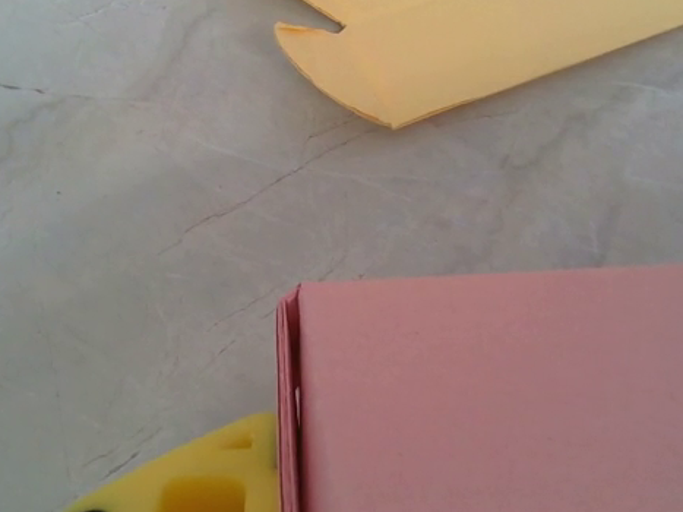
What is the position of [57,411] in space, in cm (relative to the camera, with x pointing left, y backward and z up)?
(7.1, -14.0, -3.9)

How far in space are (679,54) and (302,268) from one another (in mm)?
149

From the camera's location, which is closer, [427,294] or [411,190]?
[427,294]

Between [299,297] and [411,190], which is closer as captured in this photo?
[299,297]

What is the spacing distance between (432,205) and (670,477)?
4.39 inches

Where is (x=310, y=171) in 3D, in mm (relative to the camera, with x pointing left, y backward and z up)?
(9, -168, 25)

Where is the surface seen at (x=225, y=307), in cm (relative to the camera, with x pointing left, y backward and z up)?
(3.1, -15.3, -1.4)

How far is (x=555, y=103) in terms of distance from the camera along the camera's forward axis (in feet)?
0.61

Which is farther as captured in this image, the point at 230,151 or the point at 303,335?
the point at 230,151

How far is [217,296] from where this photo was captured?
154mm

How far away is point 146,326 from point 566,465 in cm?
11.3

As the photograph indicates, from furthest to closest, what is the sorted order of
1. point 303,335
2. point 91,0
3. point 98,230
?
point 91,0, point 98,230, point 303,335

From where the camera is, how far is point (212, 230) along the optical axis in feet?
0.52

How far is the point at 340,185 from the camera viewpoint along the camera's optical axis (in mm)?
168

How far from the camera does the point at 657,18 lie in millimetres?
195

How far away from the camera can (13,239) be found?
0.15m

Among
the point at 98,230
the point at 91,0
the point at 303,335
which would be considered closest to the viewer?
the point at 303,335

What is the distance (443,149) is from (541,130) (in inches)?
1.29

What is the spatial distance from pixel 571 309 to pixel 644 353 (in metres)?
0.01

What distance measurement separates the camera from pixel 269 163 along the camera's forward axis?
0.547 feet

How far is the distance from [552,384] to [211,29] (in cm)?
15.3

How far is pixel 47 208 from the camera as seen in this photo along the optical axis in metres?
0.15

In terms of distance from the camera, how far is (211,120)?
6.63 inches
